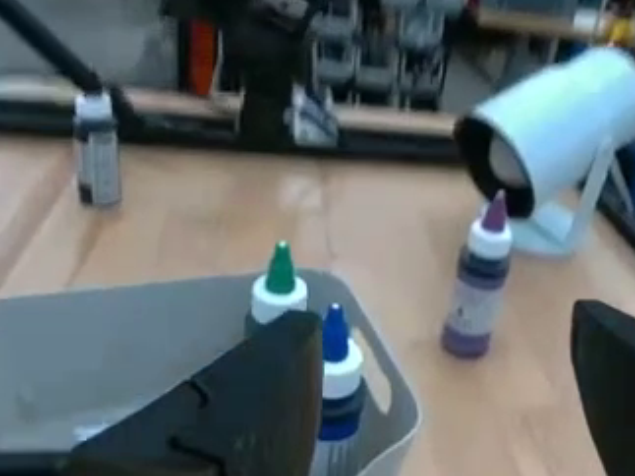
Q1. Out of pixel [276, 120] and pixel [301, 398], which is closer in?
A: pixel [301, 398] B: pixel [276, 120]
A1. A

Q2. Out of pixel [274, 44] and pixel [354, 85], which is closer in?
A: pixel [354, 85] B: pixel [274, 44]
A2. B

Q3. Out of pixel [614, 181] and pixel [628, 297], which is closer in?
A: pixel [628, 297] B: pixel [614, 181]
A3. A

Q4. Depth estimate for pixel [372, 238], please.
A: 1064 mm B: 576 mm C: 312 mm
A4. B

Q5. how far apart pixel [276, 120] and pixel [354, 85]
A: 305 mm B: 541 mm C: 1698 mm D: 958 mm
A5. C

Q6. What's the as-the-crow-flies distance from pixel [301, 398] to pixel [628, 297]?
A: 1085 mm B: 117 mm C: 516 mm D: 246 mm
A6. C

